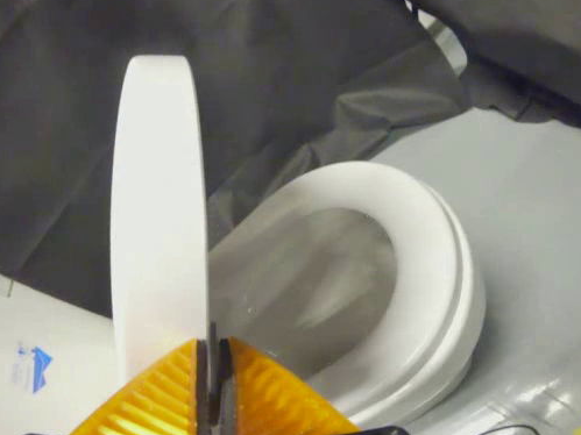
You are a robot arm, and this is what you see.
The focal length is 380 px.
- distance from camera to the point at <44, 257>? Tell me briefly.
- The point at <44, 257> appears at a camera distance of 918 millimeters.
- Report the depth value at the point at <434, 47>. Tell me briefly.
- Relative to the camera, the point at <434, 47> sits at a depth of 917 millimeters.
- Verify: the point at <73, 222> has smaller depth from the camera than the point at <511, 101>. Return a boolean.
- False
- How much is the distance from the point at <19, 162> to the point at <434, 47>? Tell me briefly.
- Between the point at <19, 162> and the point at <434, 47>, the distance is 1195 millimeters.
